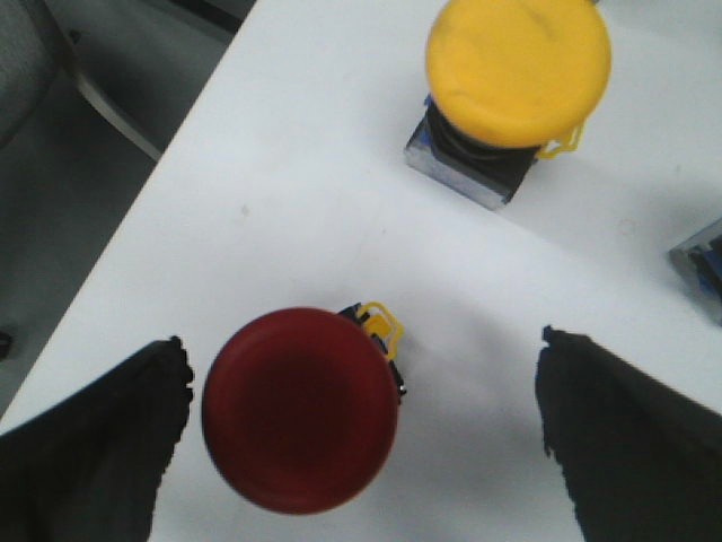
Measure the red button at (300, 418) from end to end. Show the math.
Real size ≈ 3.7 cm
Edge pixels: (300, 308), (300, 513)
Apparent size = 513 − 308 = 205 px
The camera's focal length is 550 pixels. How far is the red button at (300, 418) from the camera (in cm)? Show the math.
Depth = focal length × real size ÷ apparent size = 550 × 3.7 ÷ 205 = 9.9 cm
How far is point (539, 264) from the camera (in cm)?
18.1
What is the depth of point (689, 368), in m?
0.17
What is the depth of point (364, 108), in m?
0.19
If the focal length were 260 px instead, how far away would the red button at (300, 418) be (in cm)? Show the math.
Depth = focal length × real size ÷ apparent size = 260 × 3.7 ÷ 205 = 4.7 cm
